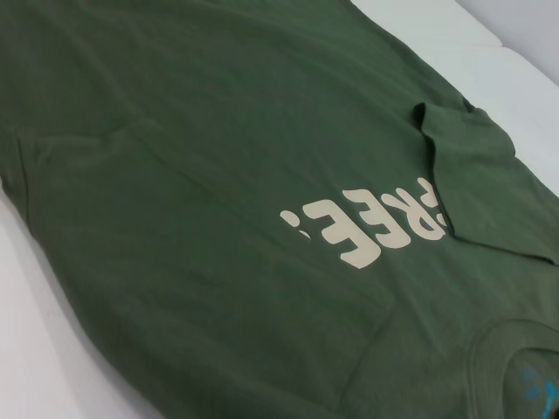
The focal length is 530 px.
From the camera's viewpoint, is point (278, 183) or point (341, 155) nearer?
point (278, 183)

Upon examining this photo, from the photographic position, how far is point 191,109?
35.9 centimetres

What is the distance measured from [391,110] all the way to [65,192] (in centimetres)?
31.4

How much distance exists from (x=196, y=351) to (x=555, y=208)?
1.216 feet

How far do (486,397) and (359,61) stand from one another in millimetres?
343

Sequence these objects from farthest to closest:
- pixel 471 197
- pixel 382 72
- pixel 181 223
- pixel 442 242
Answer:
pixel 382 72, pixel 471 197, pixel 442 242, pixel 181 223

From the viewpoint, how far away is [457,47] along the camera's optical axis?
73.2 centimetres

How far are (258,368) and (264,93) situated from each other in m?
0.239

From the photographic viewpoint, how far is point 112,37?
37.6 cm

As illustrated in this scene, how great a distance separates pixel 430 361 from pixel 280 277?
9.4cm

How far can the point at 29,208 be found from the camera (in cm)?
25.1

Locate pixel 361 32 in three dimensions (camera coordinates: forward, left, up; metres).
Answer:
(0.589, -0.096, 0.199)

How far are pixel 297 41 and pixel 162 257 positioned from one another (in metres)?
0.307

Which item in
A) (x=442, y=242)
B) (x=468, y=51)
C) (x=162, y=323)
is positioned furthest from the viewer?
(x=468, y=51)

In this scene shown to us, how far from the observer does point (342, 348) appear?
0.270 metres

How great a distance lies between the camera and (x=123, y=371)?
21.7 cm

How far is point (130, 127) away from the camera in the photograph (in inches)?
12.54

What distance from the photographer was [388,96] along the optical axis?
49.9 cm

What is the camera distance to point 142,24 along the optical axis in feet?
1.329

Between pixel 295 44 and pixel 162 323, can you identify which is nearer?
pixel 162 323

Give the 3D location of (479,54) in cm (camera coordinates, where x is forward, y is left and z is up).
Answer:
(75.3, -28.7, 22.3)

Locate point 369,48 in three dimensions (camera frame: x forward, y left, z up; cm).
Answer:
(56.7, -10.1, 17.5)
